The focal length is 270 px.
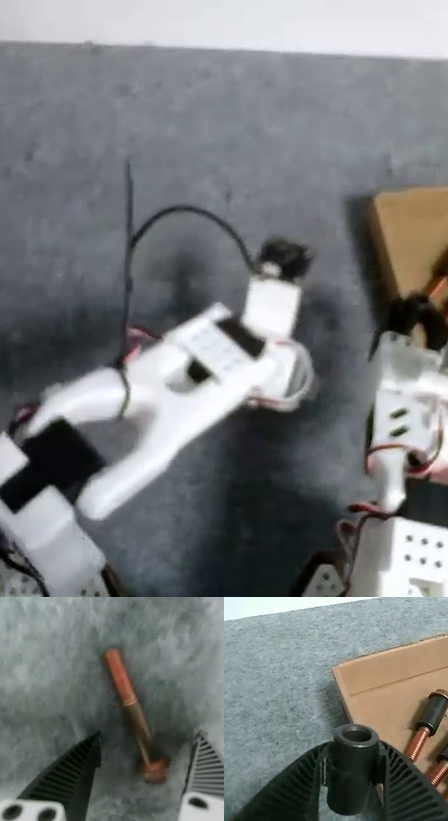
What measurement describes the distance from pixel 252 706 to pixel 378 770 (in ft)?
0.646

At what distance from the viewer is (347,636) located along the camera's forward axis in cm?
35.3

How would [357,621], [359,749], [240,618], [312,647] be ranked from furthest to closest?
[240,618] → [357,621] → [312,647] → [359,749]

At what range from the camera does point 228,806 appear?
0.701 ft

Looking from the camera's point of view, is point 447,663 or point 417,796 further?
point 447,663

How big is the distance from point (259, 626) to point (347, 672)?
21.1 cm

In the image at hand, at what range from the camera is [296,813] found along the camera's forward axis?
0.085m

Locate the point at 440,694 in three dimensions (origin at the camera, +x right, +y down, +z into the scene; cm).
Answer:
(9.0, -1.3, 23.1)

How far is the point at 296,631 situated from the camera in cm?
37.8

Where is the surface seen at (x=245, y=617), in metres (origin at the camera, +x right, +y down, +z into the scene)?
(-0.135, -0.138, 0.427)

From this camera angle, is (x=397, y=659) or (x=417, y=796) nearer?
(x=417, y=796)

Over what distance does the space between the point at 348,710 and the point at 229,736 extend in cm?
12.1

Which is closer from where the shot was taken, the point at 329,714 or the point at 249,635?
the point at 329,714

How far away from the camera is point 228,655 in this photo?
14.13 inches

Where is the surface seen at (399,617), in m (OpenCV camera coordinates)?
(0.087, -0.128, 0.370)

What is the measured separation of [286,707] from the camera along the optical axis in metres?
0.277

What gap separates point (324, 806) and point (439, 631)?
0.825ft

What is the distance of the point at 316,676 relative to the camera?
0.998 feet

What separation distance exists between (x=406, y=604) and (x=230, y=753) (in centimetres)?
30.7

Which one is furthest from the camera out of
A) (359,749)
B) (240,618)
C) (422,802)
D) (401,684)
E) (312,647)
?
(240,618)

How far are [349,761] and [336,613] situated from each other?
0.329 metres

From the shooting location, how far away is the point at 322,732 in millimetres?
247

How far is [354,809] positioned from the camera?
124 millimetres
